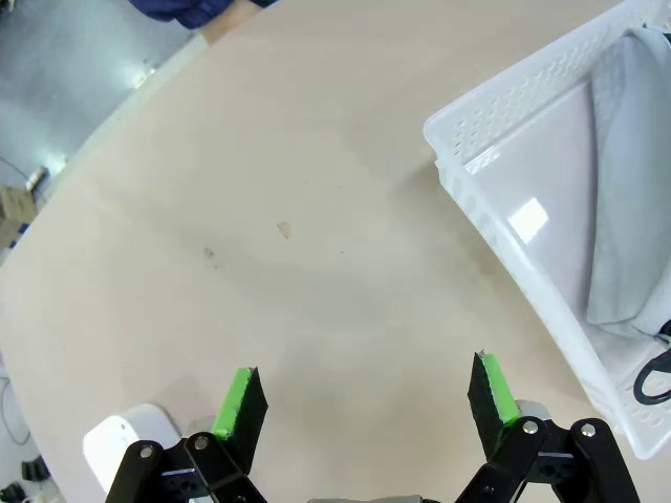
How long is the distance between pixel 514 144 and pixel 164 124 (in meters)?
0.278

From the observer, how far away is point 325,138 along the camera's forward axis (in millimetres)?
257

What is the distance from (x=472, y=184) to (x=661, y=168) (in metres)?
0.196

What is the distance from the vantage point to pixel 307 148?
258 mm

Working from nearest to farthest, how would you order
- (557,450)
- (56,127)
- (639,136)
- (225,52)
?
(557,450), (639,136), (225,52), (56,127)

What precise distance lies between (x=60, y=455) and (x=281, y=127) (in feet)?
1.241

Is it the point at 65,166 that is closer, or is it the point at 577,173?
the point at 577,173

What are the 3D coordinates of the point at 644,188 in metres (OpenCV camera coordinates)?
(0.223, -0.062, 0.214)

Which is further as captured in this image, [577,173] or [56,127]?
[56,127]

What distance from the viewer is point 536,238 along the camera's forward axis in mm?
227

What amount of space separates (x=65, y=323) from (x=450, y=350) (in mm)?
328

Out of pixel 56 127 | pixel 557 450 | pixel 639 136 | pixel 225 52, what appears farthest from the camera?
pixel 56 127

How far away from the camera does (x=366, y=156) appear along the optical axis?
25.1 centimetres

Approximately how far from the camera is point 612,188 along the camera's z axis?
0.716 feet

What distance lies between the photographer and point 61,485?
0.890ft

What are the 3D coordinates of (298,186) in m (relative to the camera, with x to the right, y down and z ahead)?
(-0.031, -0.059, 0.257)

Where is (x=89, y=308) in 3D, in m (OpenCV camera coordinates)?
(-0.220, 0.032, 0.278)

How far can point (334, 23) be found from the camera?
266mm

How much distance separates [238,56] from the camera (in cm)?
27.7

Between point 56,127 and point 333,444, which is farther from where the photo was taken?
point 56,127

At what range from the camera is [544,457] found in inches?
3.36

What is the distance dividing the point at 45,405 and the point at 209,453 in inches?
13.27

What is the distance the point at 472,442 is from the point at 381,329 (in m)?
0.099
